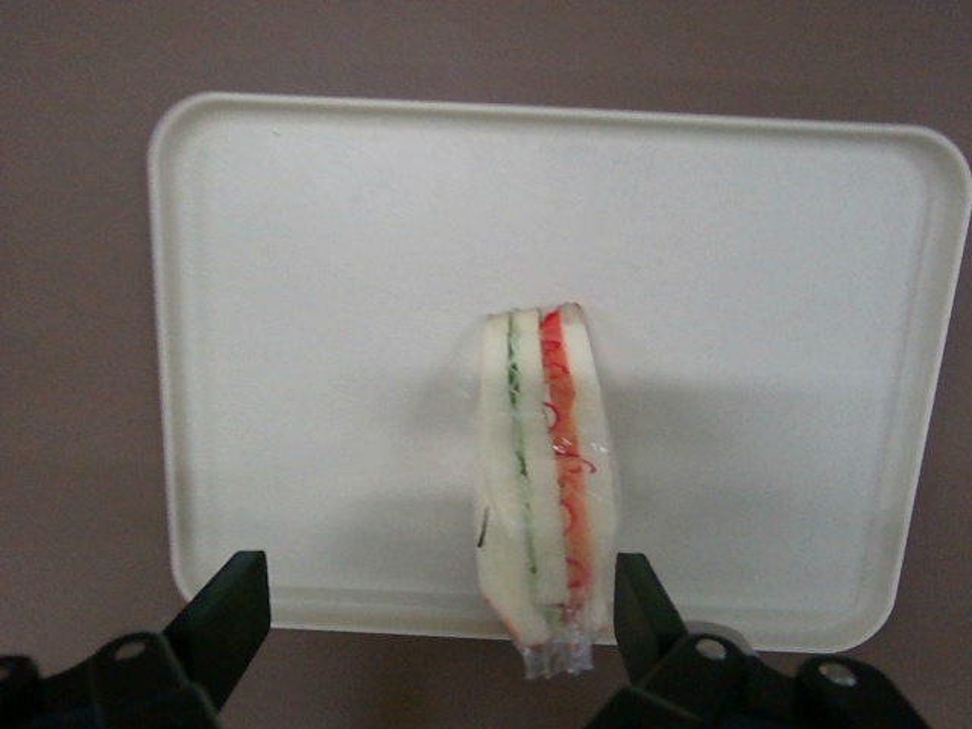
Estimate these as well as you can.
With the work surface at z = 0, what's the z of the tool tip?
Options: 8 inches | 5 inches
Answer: 5 inches
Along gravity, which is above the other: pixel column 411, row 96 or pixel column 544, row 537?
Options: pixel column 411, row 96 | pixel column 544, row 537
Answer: pixel column 544, row 537
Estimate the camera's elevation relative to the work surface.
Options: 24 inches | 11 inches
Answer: 11 inches
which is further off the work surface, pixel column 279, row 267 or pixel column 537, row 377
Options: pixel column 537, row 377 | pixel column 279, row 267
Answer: pixel column 537, row 377
